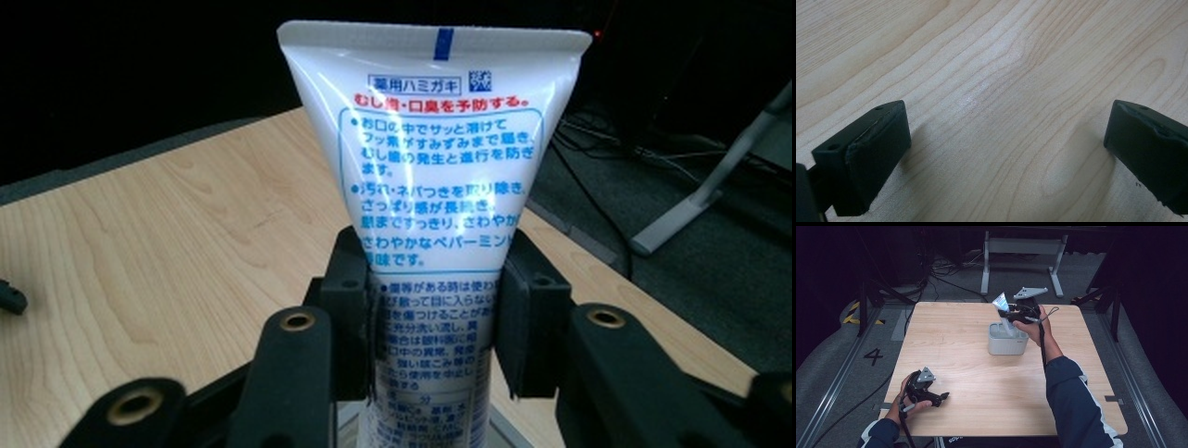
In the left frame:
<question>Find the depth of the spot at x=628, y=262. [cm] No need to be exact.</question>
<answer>Somewhere near 126 centimeters.</answer>
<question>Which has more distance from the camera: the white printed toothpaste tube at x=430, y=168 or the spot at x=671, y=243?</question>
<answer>The spot at x=671, y=243 lies farther out.</answer>
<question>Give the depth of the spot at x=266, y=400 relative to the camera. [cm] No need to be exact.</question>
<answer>5 centimeters from the camera.</answer>
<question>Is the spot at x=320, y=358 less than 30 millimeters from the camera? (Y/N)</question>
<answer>N</answer>
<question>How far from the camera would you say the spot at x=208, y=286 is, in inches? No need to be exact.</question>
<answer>Its depth is about 13 inches.</answer>
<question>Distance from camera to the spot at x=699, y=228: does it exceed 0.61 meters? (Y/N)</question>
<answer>Y</answer>
